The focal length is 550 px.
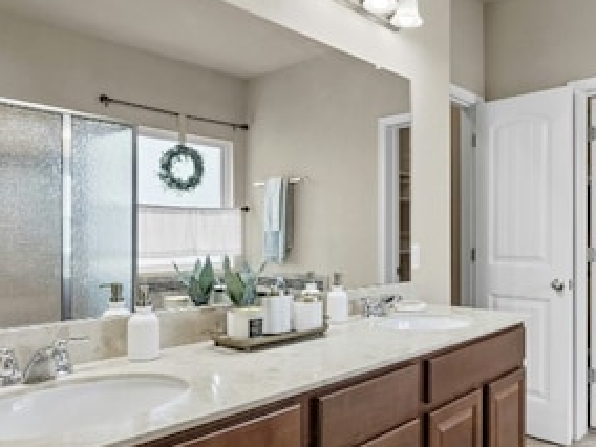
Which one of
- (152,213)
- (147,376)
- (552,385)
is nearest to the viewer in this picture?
(147,376)

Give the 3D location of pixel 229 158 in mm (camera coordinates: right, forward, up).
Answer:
(-206, 1807, 205)

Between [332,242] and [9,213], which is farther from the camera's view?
[332,242]

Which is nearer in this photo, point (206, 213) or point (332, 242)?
point (206, 213)

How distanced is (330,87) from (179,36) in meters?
0.65

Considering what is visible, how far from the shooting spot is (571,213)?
2.86m

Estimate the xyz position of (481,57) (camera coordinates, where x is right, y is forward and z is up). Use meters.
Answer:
(1.21, 3.45, 1.07)

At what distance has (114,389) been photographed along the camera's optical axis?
1.33 meters

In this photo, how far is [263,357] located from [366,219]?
0.96 metres

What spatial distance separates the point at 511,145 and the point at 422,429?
6.90 feet

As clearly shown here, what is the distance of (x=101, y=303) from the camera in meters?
1.53

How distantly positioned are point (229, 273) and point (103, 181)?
0.46 meters

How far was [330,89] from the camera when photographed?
84.1 inches

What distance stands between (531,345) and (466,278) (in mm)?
567

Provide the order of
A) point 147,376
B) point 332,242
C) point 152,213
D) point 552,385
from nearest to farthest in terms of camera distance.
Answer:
1. point 147,376
2. point 152,213
3. point 332,242
4. point 552,385

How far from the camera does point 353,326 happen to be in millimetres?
2013

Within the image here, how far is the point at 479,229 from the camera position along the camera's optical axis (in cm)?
329

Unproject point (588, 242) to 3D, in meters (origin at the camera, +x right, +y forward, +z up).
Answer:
(1.69, 2.97, -0.11)

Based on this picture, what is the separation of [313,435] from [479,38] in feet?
9.77

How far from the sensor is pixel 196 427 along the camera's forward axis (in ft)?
3.39

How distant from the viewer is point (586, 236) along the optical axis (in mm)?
2955

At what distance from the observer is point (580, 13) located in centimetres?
304

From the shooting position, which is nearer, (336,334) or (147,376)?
(147,376)
